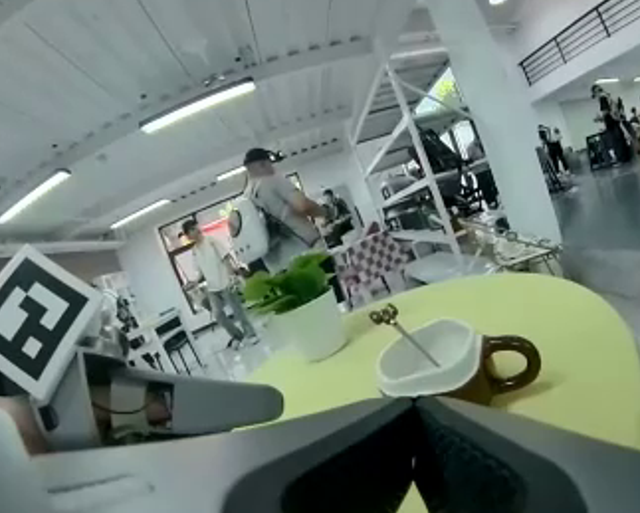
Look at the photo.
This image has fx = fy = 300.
Input: Which one's nearer, point (x=302, y=14) or point (x=409, y=0)?
Output: point (x=409, y=0)
Input: How far does point (x=357, y=246) lie from the point of view of this shot?
Output: 2.23 meters
Input: I'd like the distance from the camera to point (x=528, y=363).
Output: 0.19 meters
Input: When you look at this picture and think about how far things are from the camera, which would you say is nearer, point (x=619, y=84) or point (x=159, y=70)?
Output: point (x=159, y=70)
Input: distance camera point (x=248, y=44)
Output: 2.56 meters
Input: Please determine how far apart point (x=528, y=363) and point (x=159, y=70) are.
Output: 3.36 meters
Input: Next, the distance between point (x=619, y=84) and point (x=302, y=14).
Output: 6.11 meters
